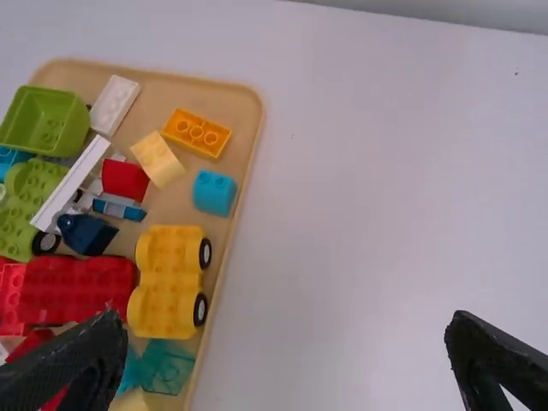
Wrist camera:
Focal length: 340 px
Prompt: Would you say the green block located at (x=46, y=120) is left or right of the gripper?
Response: left

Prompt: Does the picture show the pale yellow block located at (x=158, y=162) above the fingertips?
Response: yep

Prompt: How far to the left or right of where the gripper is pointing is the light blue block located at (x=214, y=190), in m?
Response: 0.060 m to the left

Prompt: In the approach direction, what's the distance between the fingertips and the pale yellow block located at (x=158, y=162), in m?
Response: roughly 0.234 m

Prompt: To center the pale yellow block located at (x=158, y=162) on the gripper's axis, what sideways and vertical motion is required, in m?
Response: 0.117 m to the left; 0.027 m down

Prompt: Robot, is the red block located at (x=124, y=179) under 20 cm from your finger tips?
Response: nope

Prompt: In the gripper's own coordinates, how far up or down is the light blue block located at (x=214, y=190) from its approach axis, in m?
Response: 0.044 m down

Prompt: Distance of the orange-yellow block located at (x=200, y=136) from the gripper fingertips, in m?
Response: roughly 0.262 m

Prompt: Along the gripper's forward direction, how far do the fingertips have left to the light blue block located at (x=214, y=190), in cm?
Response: roughly 20.4 cm

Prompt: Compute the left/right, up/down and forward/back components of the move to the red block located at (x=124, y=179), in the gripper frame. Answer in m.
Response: 0.146 m to the left; 0.039 m down; 0.219 m forward

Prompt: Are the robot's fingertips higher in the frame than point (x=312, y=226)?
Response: nope

